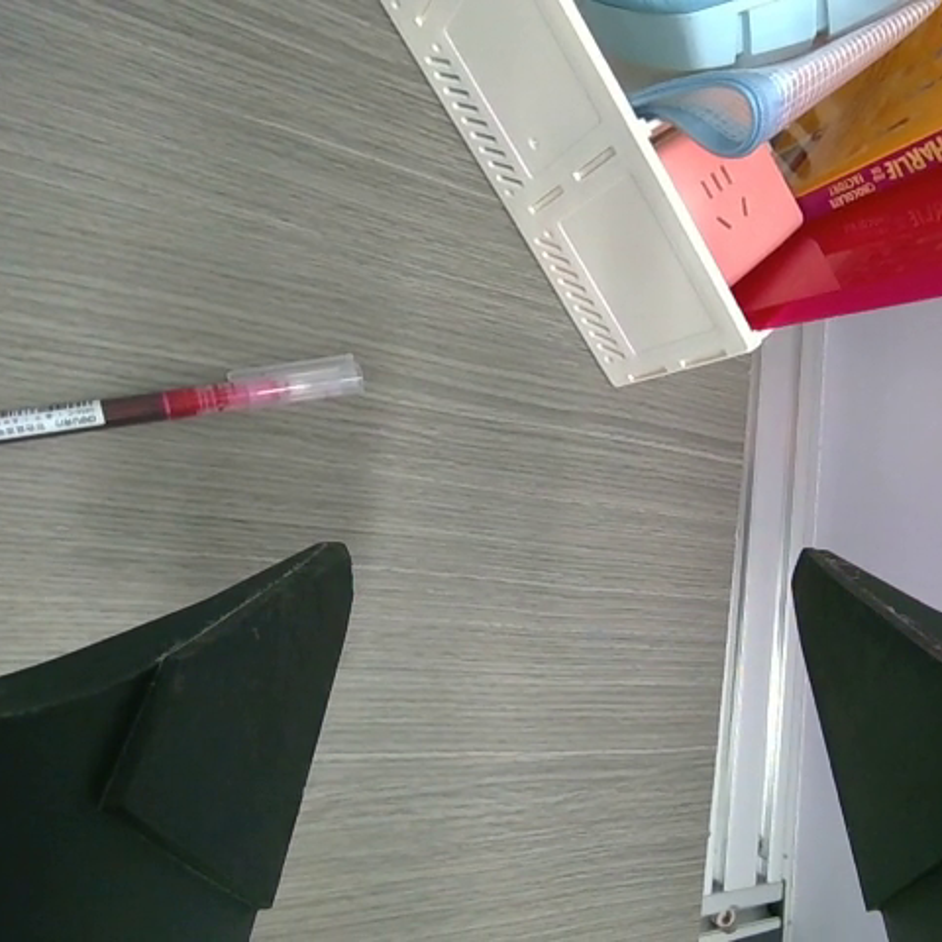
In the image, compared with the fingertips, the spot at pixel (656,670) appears lower.
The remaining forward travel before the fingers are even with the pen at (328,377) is 5 inches.
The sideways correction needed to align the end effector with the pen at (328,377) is 3 inches left.
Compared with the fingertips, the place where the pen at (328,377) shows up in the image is higher.
